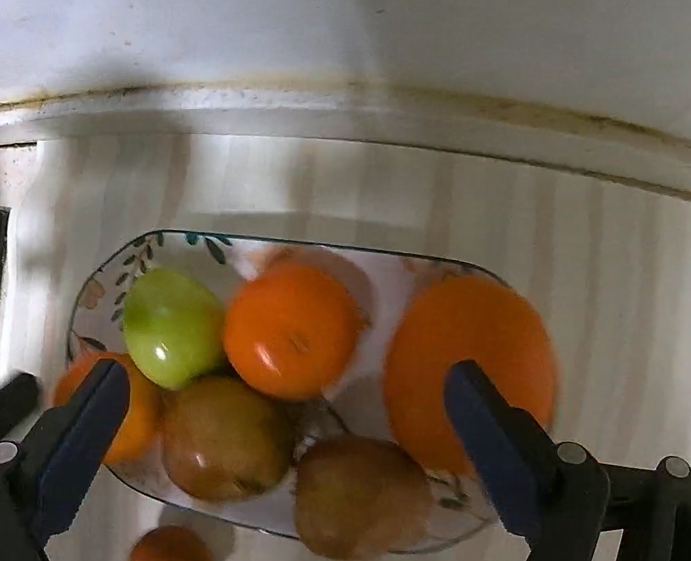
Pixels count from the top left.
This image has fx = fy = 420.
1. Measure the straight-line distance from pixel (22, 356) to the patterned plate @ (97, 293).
about 0.114 m
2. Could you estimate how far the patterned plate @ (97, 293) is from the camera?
about 0.221 m
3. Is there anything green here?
Yes, a green fruit.
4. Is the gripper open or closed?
The gripper is open, with its two fingers spread apart.
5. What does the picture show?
A gripper is held over a patterned dish of green, orange and brownish fruit on a pale striped surface.
